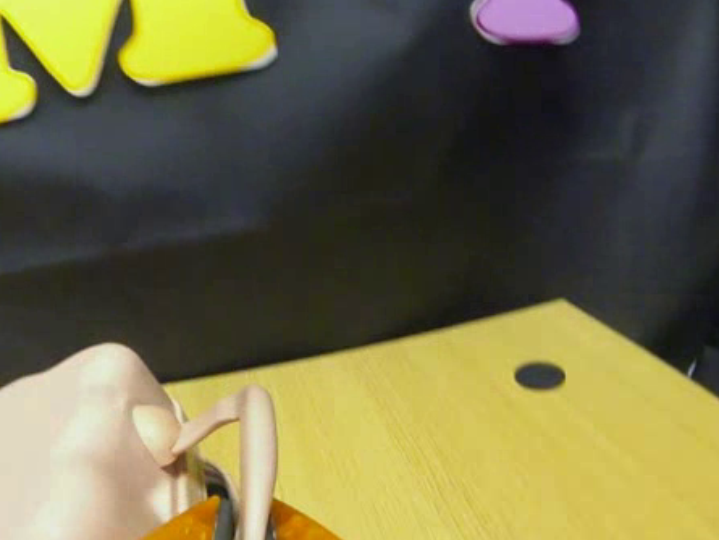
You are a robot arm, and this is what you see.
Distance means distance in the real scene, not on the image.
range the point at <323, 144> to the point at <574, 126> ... 0.294 m
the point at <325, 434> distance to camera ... 0.431 m
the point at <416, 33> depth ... 0.459 m
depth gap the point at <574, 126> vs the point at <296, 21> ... 0.108 m
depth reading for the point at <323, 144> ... 0.469 m
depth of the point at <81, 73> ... 0.382 m
